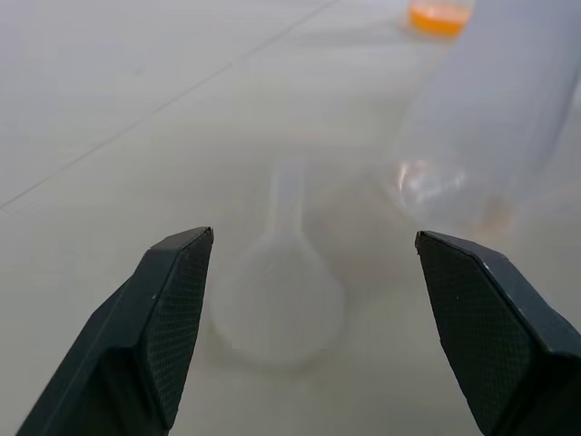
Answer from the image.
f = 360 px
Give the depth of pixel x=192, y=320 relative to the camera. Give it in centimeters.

~8.0 centimeters

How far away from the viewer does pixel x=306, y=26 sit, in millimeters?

~376 millimeters

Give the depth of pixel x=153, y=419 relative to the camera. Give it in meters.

~0.064 meters

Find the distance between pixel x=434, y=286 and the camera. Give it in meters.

~0.089 meters

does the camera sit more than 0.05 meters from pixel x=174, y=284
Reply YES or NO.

YES

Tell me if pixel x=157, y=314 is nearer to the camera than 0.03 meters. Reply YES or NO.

NO

